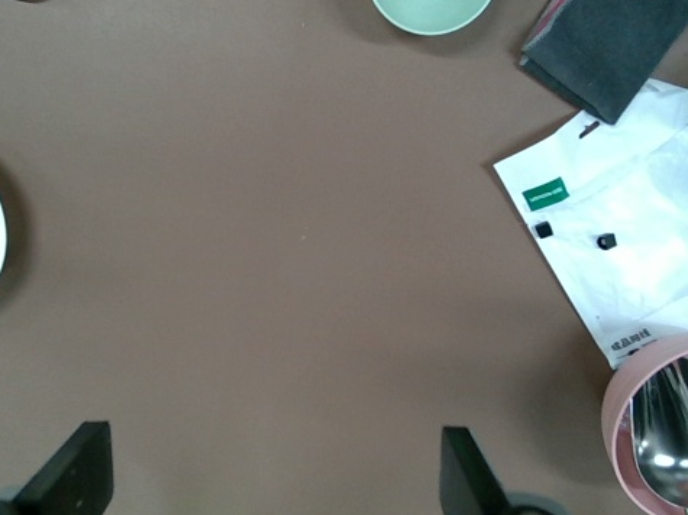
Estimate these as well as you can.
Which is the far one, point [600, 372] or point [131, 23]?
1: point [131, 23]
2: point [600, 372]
2
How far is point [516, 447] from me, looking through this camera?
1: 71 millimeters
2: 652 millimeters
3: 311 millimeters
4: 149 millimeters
2
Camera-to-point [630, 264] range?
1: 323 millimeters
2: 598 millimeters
2
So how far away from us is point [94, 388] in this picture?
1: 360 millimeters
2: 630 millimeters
2
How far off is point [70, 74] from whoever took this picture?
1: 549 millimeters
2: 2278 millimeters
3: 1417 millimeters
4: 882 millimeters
1
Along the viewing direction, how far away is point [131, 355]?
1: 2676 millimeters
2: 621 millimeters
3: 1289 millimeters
2
